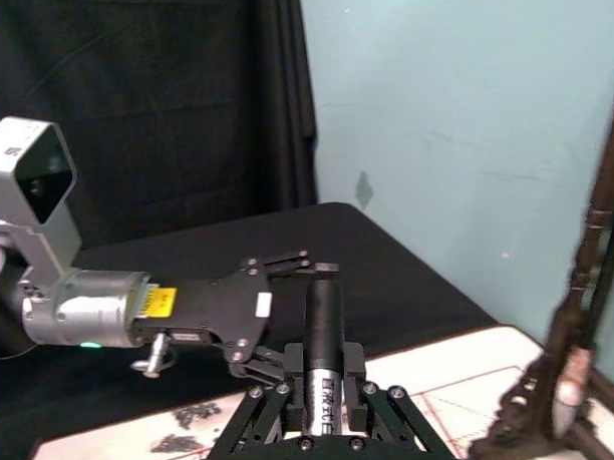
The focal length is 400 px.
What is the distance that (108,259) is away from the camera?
67.3 cm

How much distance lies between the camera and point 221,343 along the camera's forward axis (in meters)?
0.288

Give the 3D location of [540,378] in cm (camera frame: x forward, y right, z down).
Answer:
(25.7, 15.3, 9.7)

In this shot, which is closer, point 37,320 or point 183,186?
point 37,320

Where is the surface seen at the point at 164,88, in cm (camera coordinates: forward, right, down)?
(83.2, -30.3, -30.0)

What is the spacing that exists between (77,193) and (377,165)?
2.077 ft

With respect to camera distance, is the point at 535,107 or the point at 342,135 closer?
the point at 535,107

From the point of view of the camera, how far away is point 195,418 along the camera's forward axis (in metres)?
0.360

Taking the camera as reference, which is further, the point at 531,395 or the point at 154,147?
the point at 154,147

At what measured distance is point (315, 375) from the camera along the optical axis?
6.08 inches

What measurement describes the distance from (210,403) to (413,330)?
0.748 feet

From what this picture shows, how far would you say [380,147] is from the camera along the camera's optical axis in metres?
0.633

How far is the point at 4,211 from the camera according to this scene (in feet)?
0.655

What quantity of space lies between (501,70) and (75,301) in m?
0.421

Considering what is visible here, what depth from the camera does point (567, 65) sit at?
31.7cm

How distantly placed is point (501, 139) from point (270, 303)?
287 millimetres

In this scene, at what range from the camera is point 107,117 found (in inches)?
31.70

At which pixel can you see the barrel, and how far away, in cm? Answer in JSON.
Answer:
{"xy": [322, 316], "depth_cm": 16.8}
